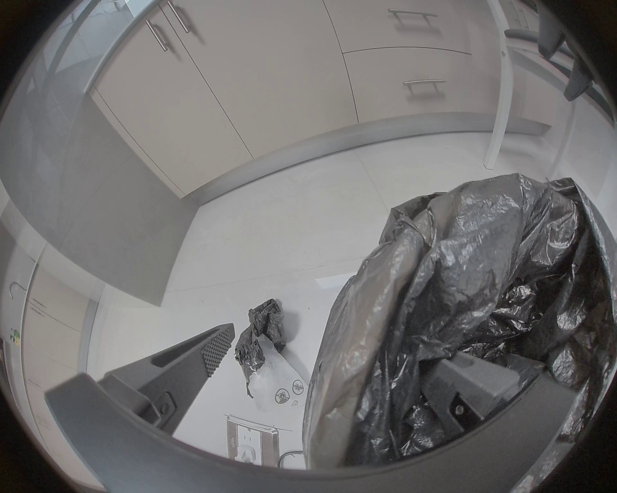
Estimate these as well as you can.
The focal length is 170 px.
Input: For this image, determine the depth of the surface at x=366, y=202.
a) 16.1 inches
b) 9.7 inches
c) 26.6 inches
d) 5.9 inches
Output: a) 16.1 inches
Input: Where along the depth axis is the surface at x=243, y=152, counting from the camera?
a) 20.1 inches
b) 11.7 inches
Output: a) 20.1 inches
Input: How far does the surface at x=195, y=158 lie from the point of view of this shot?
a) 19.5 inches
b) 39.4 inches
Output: a) 19.5 inches
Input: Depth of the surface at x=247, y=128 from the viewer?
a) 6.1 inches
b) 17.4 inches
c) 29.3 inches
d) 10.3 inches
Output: b) 17.4 inches
